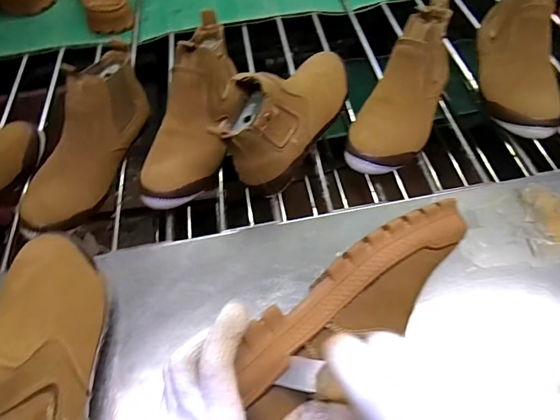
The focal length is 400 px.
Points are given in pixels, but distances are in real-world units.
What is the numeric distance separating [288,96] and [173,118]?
16.0 centimetres

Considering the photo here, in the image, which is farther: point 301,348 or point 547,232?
point 547,232

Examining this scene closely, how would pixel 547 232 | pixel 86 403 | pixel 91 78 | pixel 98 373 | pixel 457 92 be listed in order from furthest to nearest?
pixel 457 92 > pixel 91 78 > pixel 547 232 > pixel 98 373 > pixel 86 403

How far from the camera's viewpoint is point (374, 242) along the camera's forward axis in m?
0.330

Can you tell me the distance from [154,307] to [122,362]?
59 mm

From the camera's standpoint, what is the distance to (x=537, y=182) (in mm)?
482

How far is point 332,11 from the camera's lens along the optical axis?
0.772 meters

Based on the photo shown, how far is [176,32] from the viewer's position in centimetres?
75.8

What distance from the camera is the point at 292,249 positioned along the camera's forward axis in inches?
18.09

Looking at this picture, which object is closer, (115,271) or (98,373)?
(98,373)

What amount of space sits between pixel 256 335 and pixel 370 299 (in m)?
0.096

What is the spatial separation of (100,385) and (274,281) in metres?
0.196

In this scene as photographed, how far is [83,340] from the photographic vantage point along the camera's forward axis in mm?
376

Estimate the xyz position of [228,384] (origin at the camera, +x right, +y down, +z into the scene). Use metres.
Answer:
(-0.036, 0.121, 0.282)

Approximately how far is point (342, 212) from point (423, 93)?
0.207m

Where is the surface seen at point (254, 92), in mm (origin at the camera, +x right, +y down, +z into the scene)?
(-32, -148, 493)

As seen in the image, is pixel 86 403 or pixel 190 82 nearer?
pixel 86 403

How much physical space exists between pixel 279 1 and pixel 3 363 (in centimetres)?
75.1

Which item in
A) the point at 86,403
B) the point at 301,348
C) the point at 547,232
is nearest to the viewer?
the point at 301,348

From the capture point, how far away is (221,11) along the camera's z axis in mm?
790

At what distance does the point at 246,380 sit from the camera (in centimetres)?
30.3

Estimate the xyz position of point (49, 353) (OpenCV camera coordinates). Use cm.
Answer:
(-19.3, 12.0, 33.8)

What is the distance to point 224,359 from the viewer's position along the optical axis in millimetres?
287
